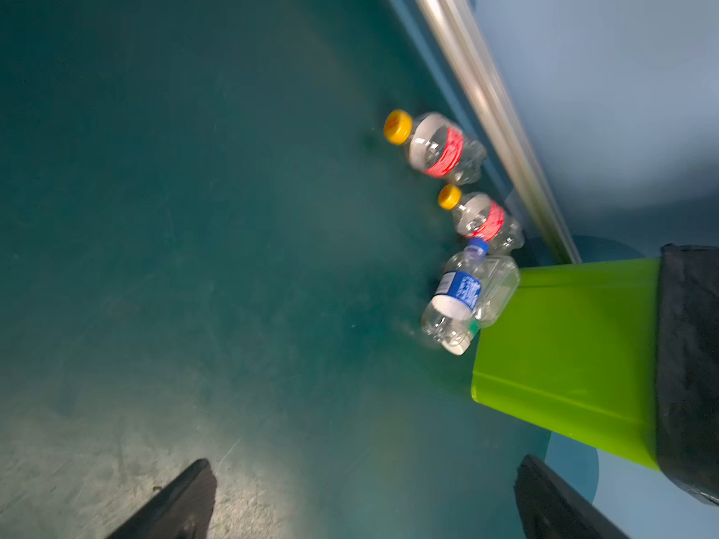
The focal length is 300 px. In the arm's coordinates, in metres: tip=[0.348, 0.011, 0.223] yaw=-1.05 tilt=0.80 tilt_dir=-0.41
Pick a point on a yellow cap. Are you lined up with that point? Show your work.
Yellow cap: pixel (399, 122)
Going straight down, the gripper lands at: (204, 345)
Error right in the picture: about 0.190 m
Error up in the picture: about 0.214 m
Picture right, in the arm's axes = (cos(yaw), sin(yaw)) = (cos(-1.05), sin(-1.05)) = (0.498, -0.867)
Picture up, in the arm's axes = (-sin(yaw), cos(yaw)) = (0.867, 0.498)
Move = error right * picture right + error up * picture up = 0.190 * (0.498, -0.867) + 0.214 * (0.867, 0.498) = (0.280, -0.058) m
Target = tip + move = (0.348, 0.011) + (0.280, -0.058) = (0.628, -0.047) m
Distance to move = sqrt(0.280^2 + (-0.058)^2) = 0.286 m
Lined up (within 0.02 m)? 0.286 >= 0.02, so no
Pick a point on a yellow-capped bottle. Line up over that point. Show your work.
Yellow-capped bottle: pixel (444, 154)
Going straight down, the gripper lands at: (204, 345)
Error right in the picture: about 0.249 m
Error up in the picture: about 0.190 m
Picture right, in the arm's axes = (cos(yaw), sin(yaw)) = (cos(-1.05), sin(-1.05)) = (0.498, -0.867)
Picture up, in the arm's axes = (-sin(yaw), cos(yaw)) = (0.867, 0.498)
Move = error right * picture right + error up * picture up = 0.249 * (0.498, -0.867) + 0.190 * (0.867, 0.498) = (0.289, -0.121) m
Target = tip + move = (0.348, 0.011) + (0.289, -0.121) = (0.637, -0.110) m
Distance to move = sqrt(0.289^2 + (-0.121)^2) = 0.313 m
Lined up before the move (within 0.02 m)? 0.313 >= 0.02, so no
